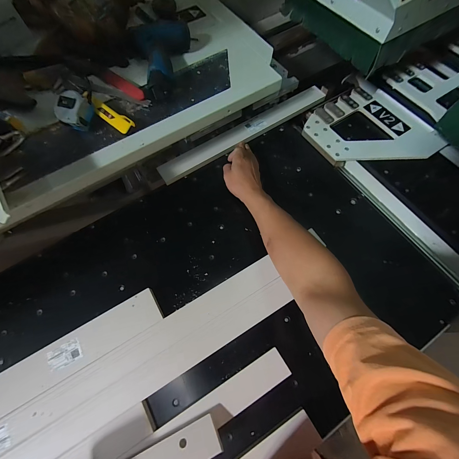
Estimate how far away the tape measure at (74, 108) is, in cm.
47.8
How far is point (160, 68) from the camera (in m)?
0.497
